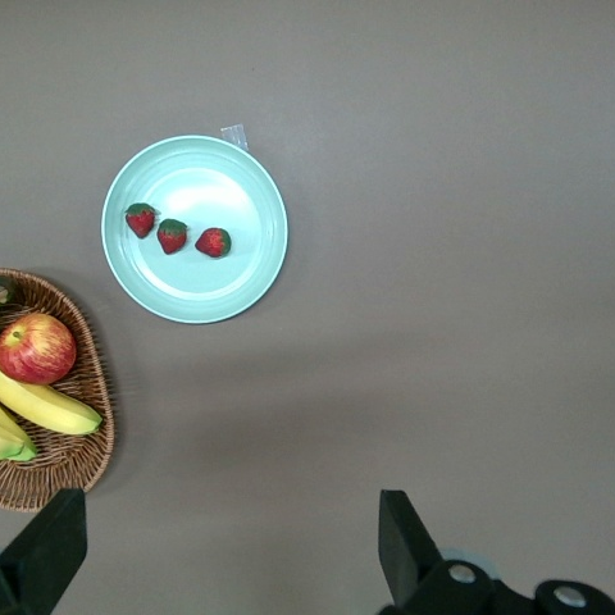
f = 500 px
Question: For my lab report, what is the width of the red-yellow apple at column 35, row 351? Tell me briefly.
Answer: roughly 7.7 centimetres

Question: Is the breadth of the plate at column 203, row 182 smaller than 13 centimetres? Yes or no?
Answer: No

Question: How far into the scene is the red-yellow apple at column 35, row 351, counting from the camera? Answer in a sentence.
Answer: I'd say 50.0 centimetres.

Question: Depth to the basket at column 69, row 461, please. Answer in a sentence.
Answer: It's about 57.4 centimetres away.

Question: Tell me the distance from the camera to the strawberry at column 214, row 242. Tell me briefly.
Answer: Somewhere near 52.5 centimetres.

